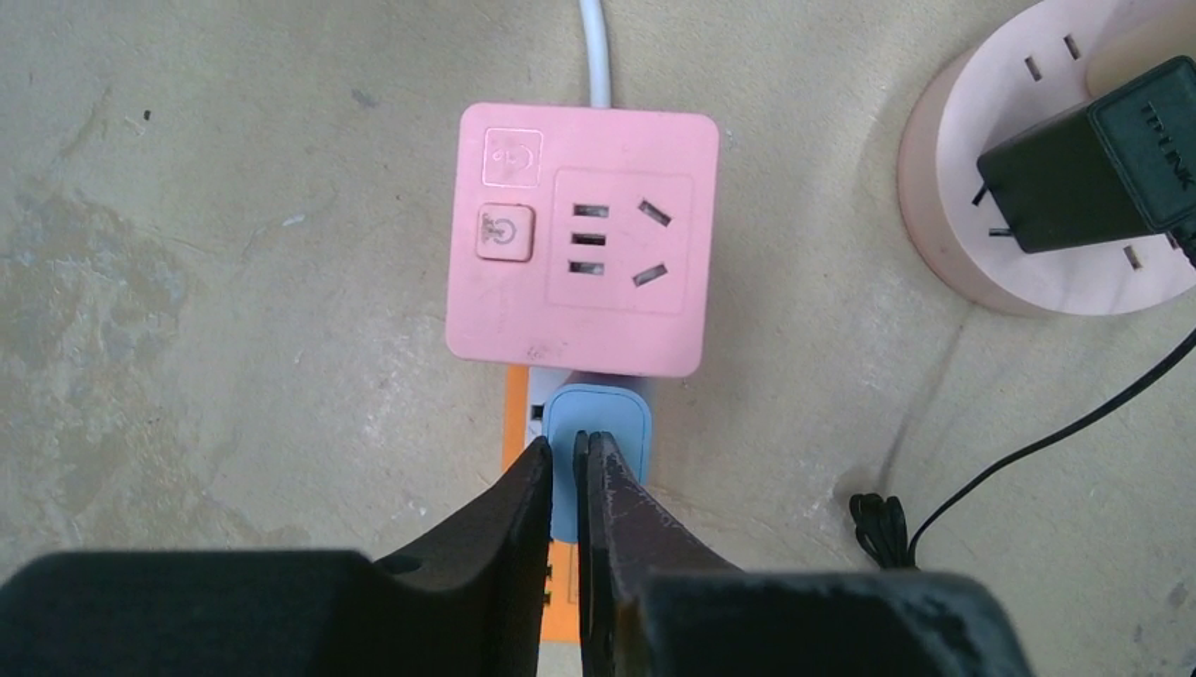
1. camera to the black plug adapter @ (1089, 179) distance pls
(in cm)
14.8 cm
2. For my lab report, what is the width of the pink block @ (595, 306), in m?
0.057 m
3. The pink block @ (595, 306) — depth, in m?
0.135 m
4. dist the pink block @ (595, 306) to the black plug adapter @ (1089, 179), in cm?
12.7 cm
